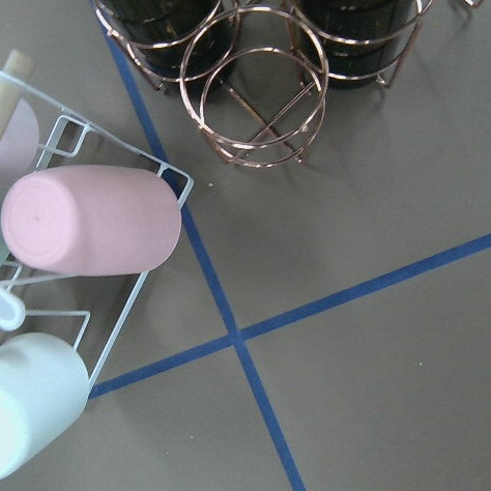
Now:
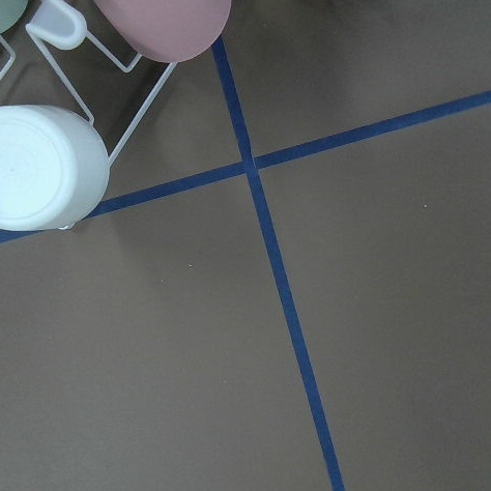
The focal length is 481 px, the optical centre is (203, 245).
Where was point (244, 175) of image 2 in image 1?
[232, 347]
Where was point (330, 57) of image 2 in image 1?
[300, 229]
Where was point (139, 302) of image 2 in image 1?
[148, 475]
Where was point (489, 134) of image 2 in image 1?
[479, 284]
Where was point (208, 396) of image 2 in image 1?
out of view
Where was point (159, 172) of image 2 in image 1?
[153, 351]
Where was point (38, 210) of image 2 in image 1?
[0, 469]
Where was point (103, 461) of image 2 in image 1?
out of view
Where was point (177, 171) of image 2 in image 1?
[170, 349]
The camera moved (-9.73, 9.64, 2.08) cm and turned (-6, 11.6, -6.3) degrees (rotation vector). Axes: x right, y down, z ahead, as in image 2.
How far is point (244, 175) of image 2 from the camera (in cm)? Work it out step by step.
In image 1: (232, 347)
Lens distortion: small
With the camera's turn undone = (232, 347) rotated by (6, -11.6, 6.3) degrees = (126, 293)
Disparity in x = 126 - 244 = -118 px
Pixels from centre = 126 - 203 = -77 px
Depth = (focal length × move right - pixels from centre × move ahead) / disparity = (481 × (-9.73) - (-77) × 2.08) / (-118) = (-4680.13 - (-160.16)) / (-118) = -4519.97 / (-118) = 38.3 cm
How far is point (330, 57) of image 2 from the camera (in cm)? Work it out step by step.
In image 1: (300, 229)
Lens distortion: small
With the camera's turn undone = (300, 229) rotated by (6, -11.6, 6.3) degrees = (206, 184)
Disparity in y = 184 - 57 = 127 px
Pixels from centre = 184 - 245 = -61 px
Depth = (focal length × move down - pixels from centre × move ahead) / disparity = (481 × 9.64 - (-61) × 2.08) / 127 = (4636.84 - (-126.88)) / 127 = 4763.72 / 127 = 37.5 cm
